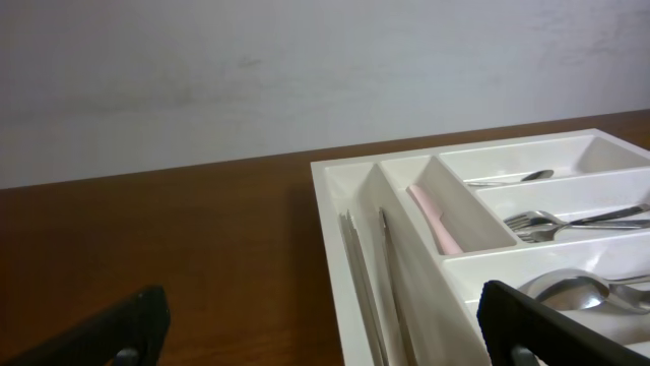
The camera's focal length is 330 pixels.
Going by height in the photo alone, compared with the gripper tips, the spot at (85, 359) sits lower.
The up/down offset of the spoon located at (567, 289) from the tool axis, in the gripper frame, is 133 millimeters down.
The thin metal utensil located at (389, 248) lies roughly 282 millimeters from the fingertips.
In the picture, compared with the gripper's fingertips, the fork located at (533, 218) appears higher.
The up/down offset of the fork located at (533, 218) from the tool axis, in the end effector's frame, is 131 millimeters down.
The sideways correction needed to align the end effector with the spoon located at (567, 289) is 208 millimeters to the right.
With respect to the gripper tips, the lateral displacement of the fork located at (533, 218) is 241 millimeters to the right.
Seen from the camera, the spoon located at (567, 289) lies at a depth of 281 millimeters.
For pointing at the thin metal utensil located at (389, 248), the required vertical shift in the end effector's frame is down.
